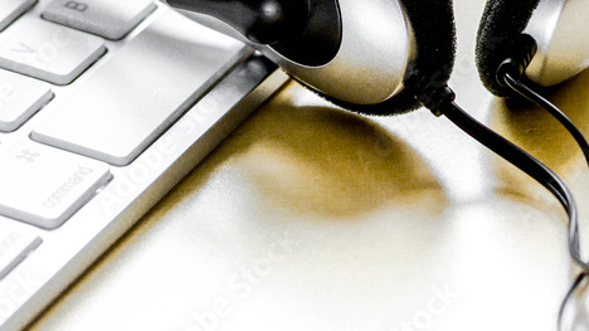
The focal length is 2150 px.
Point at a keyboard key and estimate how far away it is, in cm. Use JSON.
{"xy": [136, 91], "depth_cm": 46.2}
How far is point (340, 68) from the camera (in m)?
0.449
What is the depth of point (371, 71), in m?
0.444
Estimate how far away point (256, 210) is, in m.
0.447
